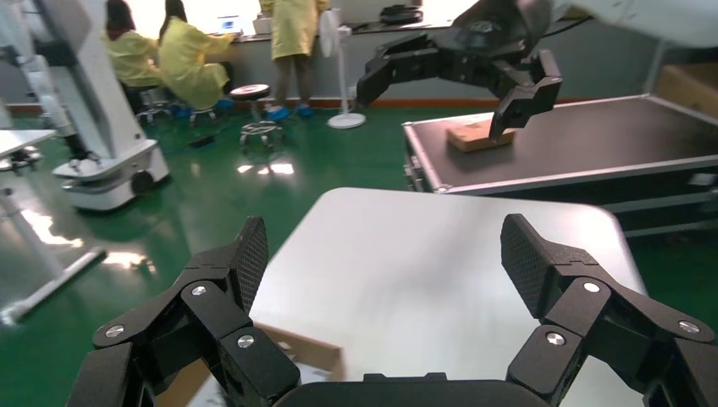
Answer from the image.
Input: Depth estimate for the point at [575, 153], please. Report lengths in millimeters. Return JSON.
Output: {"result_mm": 1445}
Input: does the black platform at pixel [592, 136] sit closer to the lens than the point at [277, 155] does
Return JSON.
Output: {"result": true}
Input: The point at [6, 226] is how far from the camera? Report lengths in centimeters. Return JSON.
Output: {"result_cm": 219.3}
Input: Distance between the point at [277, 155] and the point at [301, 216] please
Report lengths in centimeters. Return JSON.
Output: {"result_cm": 88.9}
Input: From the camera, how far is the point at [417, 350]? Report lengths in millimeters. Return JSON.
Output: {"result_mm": 479}
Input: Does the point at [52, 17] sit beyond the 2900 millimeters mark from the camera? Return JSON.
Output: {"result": false}
